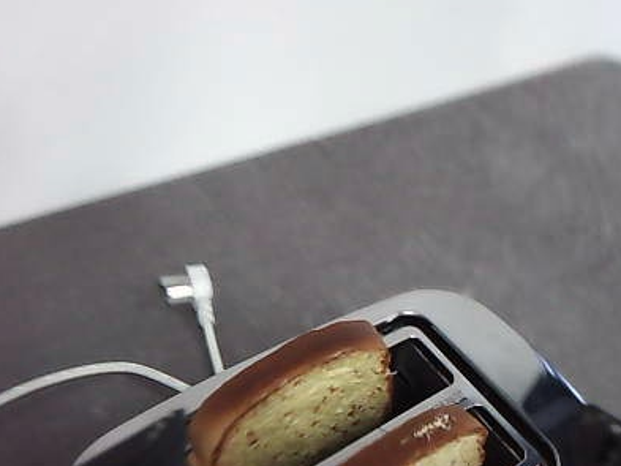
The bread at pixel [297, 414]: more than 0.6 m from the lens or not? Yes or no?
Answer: No
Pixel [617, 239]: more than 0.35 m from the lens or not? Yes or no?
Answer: Yes
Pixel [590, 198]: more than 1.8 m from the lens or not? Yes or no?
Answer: No
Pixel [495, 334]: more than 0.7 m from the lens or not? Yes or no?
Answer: No
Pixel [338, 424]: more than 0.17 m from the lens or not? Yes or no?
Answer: Yes
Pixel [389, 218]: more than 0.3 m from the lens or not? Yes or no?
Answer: Yes
